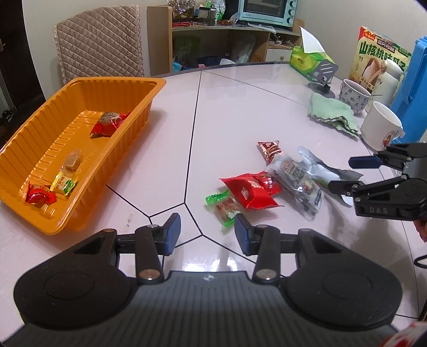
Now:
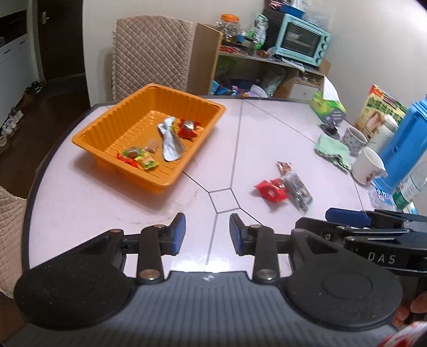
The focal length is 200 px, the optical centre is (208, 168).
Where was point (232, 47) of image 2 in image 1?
[189, 22]
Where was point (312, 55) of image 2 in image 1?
[282, 15]
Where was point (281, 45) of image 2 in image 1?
[245, 9]
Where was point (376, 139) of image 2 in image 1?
[381, 91]
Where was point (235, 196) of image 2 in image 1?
[193, 214]
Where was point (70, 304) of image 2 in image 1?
on the gripper
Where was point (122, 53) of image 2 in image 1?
[69, 58]
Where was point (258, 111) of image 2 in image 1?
[223, 80]
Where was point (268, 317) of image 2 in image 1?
on the gripper
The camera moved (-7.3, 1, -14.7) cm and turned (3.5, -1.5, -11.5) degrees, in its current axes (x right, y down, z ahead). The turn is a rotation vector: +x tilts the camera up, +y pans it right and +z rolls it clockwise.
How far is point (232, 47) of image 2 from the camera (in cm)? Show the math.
In image 1: (189, 22)
Lens distortion: too large to triangulate
Depth ≈ 97.2 cm
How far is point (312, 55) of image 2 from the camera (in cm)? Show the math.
In image 1: (282, 15)
Lens distortion: too large to triangulate
Depth ≈ 111.1 cm
